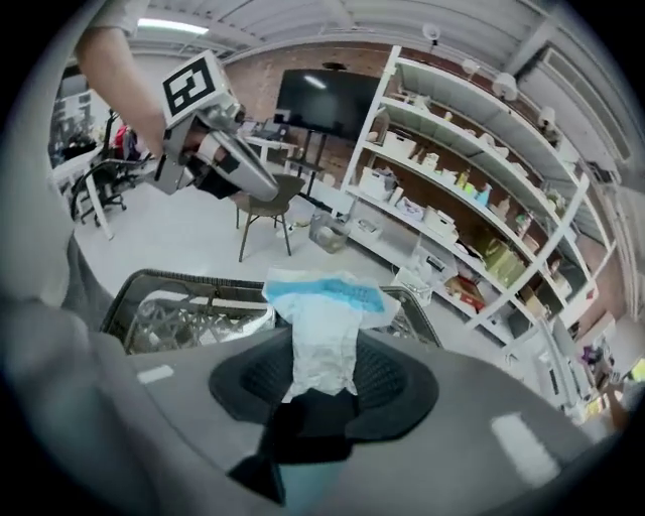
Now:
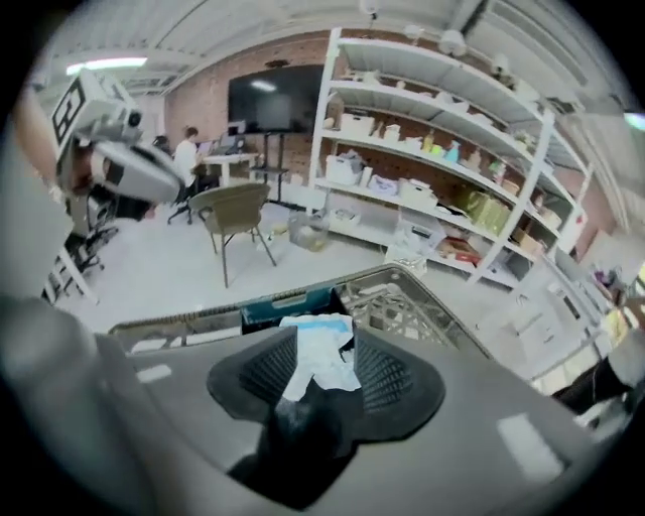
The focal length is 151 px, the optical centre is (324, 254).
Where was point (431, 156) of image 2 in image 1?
[463, 193]
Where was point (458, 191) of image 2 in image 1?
[479, 234]
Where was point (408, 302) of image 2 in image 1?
[408, 325]
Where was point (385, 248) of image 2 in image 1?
[396, 269]
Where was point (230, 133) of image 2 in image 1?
[276, 120]
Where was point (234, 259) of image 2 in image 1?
[253, 238]
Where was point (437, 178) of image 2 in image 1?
[463, 216]
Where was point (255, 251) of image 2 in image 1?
[274, 236]
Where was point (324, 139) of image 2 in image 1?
[364, 150]
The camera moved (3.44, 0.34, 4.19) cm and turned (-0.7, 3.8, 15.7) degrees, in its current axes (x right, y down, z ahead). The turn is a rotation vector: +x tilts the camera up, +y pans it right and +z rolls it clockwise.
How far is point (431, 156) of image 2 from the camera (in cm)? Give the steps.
In image 1: (463, 193)
Lens distortion: too large to triangulate
Depth by eye ≈ 91.8 cm
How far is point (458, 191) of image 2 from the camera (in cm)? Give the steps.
In image 1: (479, 234)
Lens distortion: too large to triangulate
Depth by eye ≈ 138.5 cm
